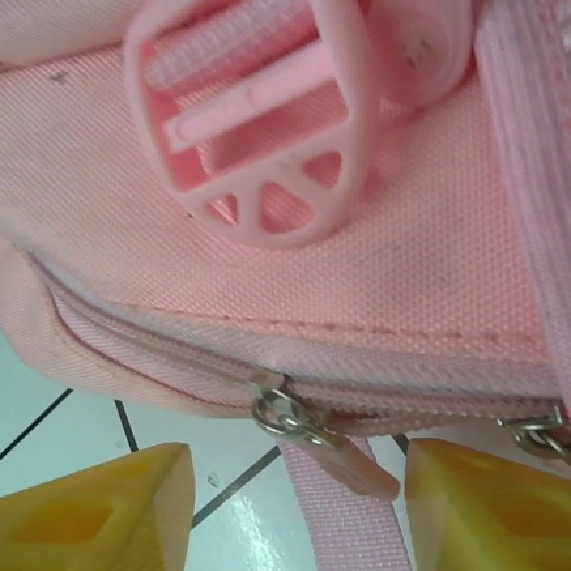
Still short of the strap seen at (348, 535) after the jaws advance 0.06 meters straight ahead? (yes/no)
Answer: No
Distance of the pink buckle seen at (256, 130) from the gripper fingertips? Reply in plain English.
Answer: Distance from the claw tips to the pink buckle seen at (256, 130) is estimated at 60 millimeters.
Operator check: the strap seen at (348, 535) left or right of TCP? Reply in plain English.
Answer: Measured against the claw, the strap seen at (348, 535) lies right.
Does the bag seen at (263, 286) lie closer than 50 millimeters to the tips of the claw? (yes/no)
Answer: Yes
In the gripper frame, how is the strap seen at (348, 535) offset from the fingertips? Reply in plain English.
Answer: In the end effector's own frame, reaching the strap seen at (348, 535) takes a move of 16 millimeters to the right, 69 millimeters down and 38 millimeters forward.
